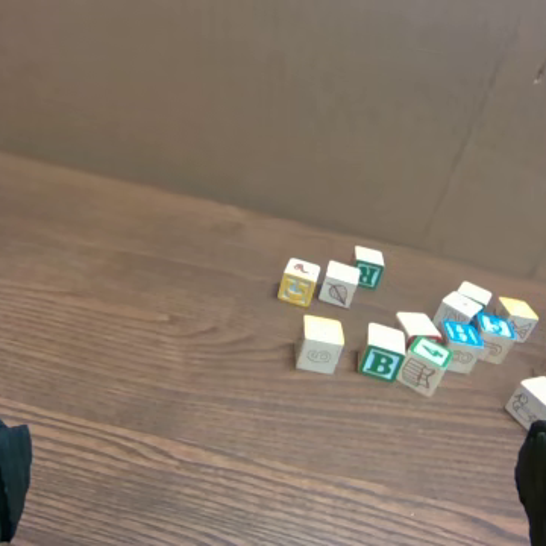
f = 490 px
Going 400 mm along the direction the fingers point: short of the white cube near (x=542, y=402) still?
no
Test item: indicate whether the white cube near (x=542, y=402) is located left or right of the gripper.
I'd say right.
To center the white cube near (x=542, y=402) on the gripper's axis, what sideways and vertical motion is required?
It's 211 mm right and 171 mm down.
